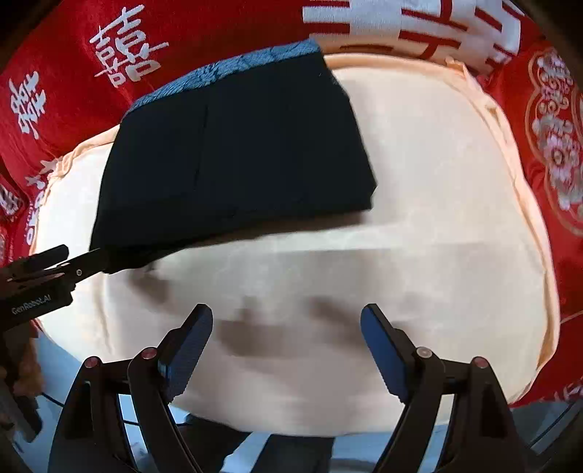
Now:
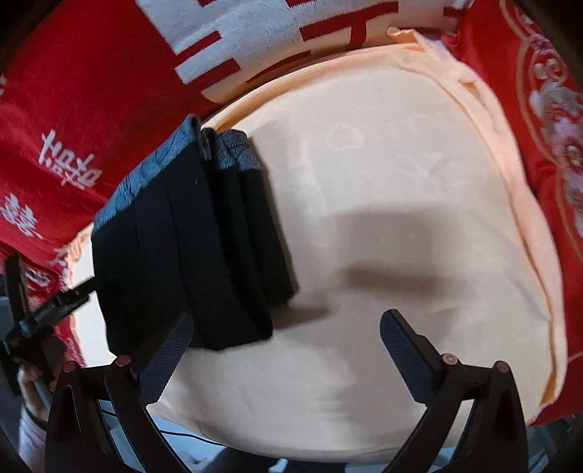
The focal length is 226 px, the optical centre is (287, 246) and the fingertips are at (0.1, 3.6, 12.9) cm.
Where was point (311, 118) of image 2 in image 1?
[385, 88]
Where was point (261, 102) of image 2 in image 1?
[346, 65]
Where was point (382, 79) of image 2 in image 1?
[436, 86]
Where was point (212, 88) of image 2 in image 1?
[319, 36]
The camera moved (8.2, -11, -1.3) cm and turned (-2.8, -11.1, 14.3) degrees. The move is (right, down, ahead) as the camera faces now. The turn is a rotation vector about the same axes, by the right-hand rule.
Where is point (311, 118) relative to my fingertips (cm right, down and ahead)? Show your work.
Same point in image 1: (385, 88)
Lens distortion: too large to triangulate
Estimated depth ≈ 18.5 cm
Right of the camera ≈ 2.2 cm
Down from the camera ≈ -11.9 cm
From the fingertips = (right, down, depth) − fingertips = (2.2, -11.9, 18.5) − (0.1, 3.6, 12.9) = (2.1, -15.5, 5.6) cm
Would closing now pinch that exact spot? no
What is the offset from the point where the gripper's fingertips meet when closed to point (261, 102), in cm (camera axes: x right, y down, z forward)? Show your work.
Same point in image 1: (346, 65)
Lens distortion: too large to triangulate
Estimated depth ≈ 20.3 cm
Right of the camera ≈ -2.7 cm
Down from the camera ≈ -15.4 cm
From the fingertips = (right, down, depth) − fingertips = (-2.7, -15.4, 20.3) − (0.1, 3.6, 12.9) = (-2.8, -19.0, 7.4) cm
Would closing now pinch that exact spot? no
